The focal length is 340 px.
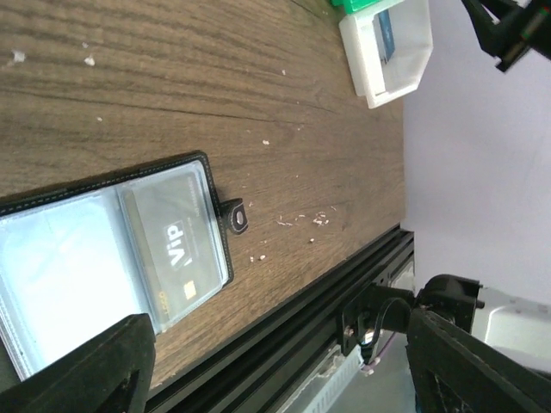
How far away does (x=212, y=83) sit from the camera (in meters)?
0.253

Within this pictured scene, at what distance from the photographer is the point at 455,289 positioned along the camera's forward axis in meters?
0.430

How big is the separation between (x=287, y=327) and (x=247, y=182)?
0.160 m

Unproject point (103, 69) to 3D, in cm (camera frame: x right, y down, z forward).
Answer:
(-9.7, -7.8, 18.5)

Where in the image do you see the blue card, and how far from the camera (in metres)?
(385,35), 0.510 metres

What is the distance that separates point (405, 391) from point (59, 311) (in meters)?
0.768

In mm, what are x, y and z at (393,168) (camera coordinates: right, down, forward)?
(219, -79, 641)

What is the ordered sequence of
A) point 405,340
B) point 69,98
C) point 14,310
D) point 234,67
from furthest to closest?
point 405,340 → point 234,67 → point 69,98 → point 14,310

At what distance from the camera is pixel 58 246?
158 millimetres

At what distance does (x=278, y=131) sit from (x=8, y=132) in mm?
217

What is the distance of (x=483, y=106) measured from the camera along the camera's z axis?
2.128 feet

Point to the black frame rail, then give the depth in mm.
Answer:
(327,311), 417 mm

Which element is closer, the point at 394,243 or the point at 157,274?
the point at 157,274

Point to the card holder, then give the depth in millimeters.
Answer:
[78, 259], 166 millimeters

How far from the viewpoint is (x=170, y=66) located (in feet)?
0.727

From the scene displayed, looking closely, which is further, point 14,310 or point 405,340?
point 405,340

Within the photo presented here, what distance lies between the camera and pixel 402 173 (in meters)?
0.687

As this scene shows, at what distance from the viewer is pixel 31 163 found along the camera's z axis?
0.519 ft

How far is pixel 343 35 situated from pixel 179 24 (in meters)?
0.270

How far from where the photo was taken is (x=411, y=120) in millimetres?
724
